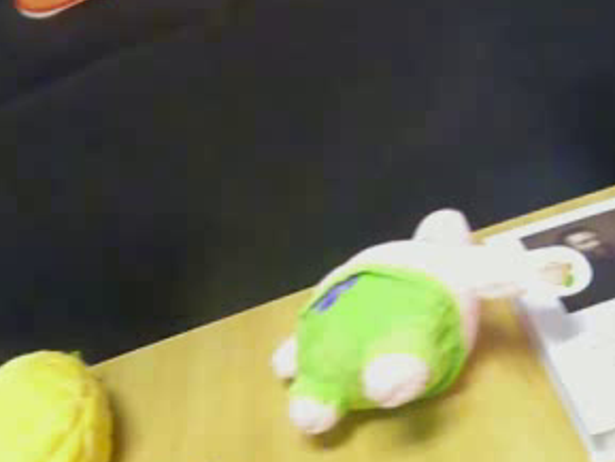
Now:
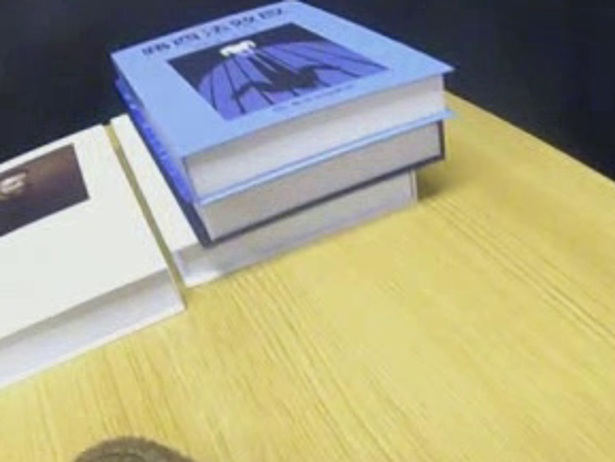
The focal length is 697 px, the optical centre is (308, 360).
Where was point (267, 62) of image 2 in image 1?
out of view
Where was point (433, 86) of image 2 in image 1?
out of view
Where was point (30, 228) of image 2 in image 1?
out of view
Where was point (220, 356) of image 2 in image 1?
out of view
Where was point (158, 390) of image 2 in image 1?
out of view
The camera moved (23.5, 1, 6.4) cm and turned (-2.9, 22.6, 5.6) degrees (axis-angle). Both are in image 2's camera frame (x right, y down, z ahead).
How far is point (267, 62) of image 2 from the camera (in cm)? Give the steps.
Same point in image 1: out of view, so can't triangulate
Depth ≈ 42.1 cm
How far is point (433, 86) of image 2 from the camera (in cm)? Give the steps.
Same point in image 1: out of view, so can't triangulate
Depth ≈ 36.6 cm
